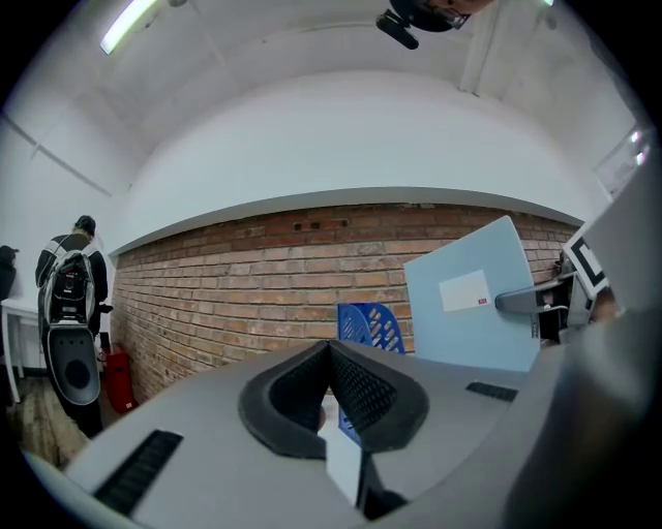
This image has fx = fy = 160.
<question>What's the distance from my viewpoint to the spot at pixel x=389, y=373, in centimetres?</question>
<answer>About 6.2 centimetres.</answer>
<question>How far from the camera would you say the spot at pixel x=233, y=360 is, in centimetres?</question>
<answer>The camera is 51.6 centimetres from the spot at pixel x=233, y=360.</answer>
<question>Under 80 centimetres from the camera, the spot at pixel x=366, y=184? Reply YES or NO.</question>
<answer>YES</answer>
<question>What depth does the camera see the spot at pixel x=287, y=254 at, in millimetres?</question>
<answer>I'd estimate 602 millimetres.</answer>
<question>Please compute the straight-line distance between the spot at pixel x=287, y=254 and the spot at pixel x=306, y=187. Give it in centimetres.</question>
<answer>Around 26.3 centimetres, point to point.</answer>
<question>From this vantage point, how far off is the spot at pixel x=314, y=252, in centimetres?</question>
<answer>Looks like 58.9 centimetres.</answer>
